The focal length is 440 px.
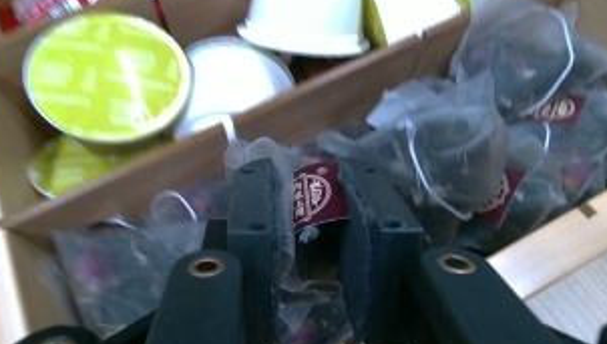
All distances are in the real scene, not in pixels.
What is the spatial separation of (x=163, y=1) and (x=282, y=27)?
47mm

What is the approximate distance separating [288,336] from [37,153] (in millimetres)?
118

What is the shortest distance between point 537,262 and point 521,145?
0.133 ft

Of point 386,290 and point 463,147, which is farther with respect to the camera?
point 463,147

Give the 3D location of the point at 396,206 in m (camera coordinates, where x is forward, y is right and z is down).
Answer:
(0.083, 0.017, 0.006)

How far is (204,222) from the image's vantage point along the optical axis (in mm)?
132

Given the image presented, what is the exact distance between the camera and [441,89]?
0.133m

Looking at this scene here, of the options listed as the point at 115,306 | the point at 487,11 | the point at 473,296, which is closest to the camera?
the point at 473,296

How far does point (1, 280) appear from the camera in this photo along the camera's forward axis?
0.103 metres

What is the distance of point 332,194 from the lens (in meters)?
0.096

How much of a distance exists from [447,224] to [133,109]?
10.1cm

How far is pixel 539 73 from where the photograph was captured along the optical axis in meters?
0.144

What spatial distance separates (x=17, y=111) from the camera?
15.6 centimetres

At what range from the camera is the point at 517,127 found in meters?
0.143

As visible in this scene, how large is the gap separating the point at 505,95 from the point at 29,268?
15.1 cm

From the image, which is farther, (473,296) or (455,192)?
(455,192)

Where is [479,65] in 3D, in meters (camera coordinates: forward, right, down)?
(0.144, 0.056, -0.034)

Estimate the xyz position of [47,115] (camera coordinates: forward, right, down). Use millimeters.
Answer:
(126, -78, -17)

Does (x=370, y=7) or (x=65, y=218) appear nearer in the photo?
(x=65, y=218)

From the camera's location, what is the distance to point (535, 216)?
0.433 ft

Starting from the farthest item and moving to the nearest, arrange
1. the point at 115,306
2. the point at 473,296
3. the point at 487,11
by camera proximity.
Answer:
the point at 487,11
the point at 115,306
the point at 473,296

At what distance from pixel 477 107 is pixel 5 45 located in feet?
0.507

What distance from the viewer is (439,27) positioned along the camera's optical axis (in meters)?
0.143
